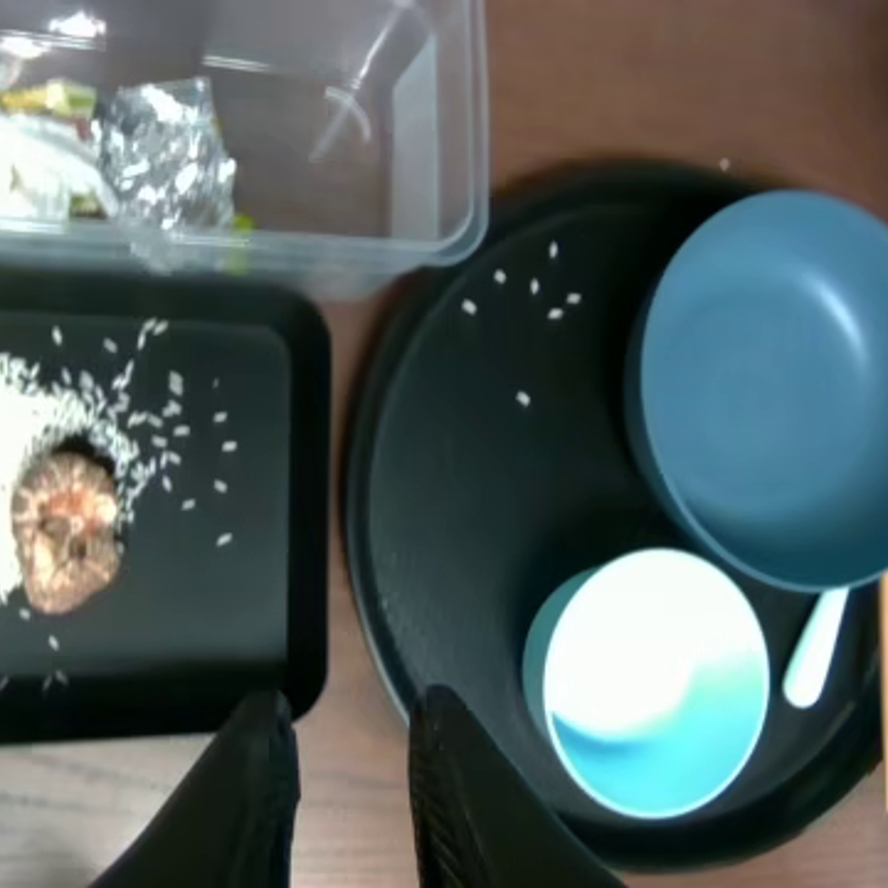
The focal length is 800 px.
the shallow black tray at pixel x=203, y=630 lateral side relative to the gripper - Left.
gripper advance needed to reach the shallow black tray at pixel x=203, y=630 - 21.6 centimetres.
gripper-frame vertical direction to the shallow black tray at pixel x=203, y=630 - Down.
